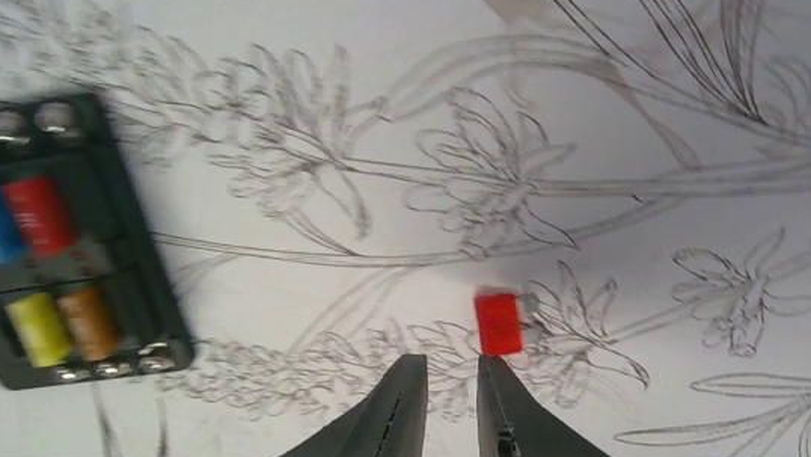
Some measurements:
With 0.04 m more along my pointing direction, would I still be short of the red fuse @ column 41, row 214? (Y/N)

N

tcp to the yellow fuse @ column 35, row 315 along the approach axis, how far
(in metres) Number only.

0.016

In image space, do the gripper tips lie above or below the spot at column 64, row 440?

above

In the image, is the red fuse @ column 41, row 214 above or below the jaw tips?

above

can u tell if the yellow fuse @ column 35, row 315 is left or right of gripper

left

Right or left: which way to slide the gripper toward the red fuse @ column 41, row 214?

left

